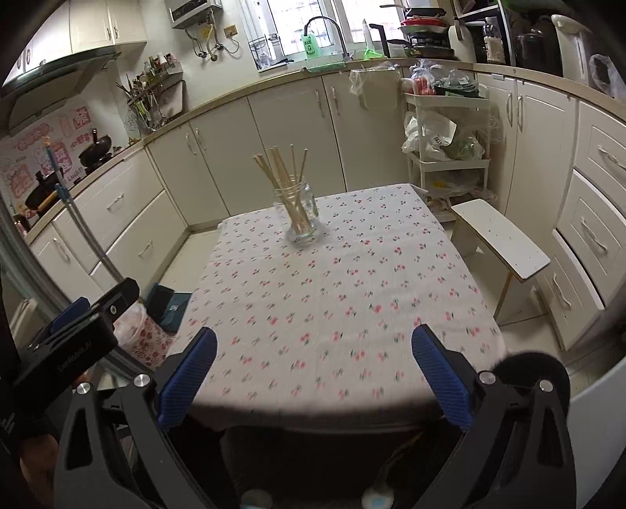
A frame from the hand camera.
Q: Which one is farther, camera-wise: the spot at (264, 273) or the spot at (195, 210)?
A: spot at (195, 210)
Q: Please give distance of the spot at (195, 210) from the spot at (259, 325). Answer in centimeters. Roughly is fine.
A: 139
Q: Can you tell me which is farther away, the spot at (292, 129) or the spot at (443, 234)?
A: spot at (292, 129)
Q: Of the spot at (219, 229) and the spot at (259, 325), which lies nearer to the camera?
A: spot at (259, 325)
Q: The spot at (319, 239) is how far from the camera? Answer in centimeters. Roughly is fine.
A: 50
